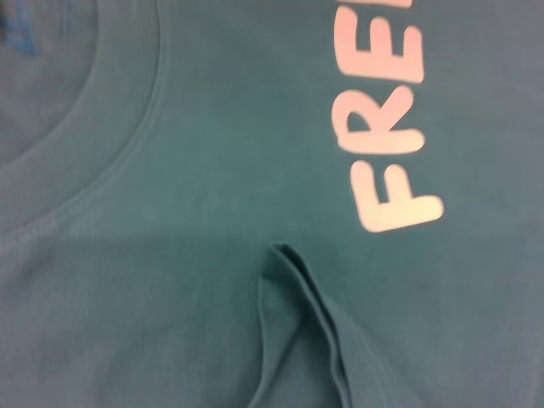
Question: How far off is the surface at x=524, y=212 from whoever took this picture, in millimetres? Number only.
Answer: 283

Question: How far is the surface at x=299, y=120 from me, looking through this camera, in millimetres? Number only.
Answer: 238

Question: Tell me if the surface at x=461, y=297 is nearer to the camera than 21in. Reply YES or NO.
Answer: YES

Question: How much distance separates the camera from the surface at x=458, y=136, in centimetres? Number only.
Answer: 27.5

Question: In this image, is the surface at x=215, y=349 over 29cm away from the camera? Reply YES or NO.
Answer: NO

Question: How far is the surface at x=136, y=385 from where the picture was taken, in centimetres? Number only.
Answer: 18.7

